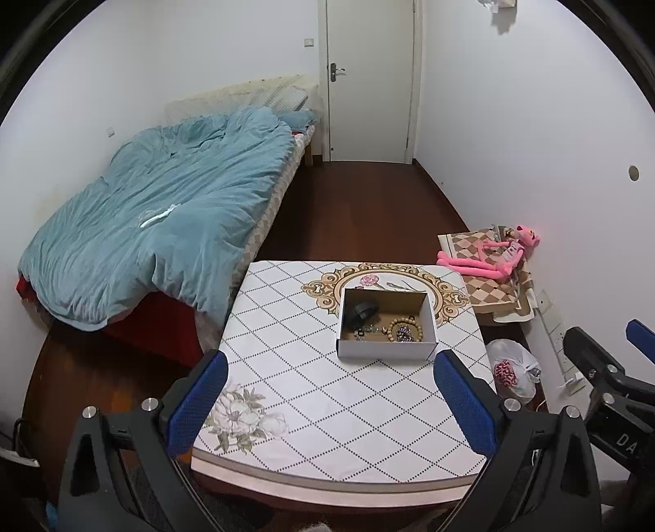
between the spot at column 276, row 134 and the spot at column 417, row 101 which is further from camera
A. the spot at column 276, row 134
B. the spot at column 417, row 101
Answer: B.
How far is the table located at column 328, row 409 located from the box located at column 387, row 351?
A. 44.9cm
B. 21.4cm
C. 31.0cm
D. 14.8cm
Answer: D.
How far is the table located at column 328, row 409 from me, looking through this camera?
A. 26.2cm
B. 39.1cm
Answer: B.
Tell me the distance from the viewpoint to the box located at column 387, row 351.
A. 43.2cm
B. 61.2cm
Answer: A.
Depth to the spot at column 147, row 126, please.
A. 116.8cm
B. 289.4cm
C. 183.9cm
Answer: C.
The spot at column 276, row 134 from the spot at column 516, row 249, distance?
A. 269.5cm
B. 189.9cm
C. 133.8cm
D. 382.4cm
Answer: C.
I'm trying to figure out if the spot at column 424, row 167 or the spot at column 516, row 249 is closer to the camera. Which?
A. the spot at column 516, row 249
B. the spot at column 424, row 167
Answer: A.
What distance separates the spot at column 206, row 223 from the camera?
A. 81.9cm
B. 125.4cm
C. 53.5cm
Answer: C.
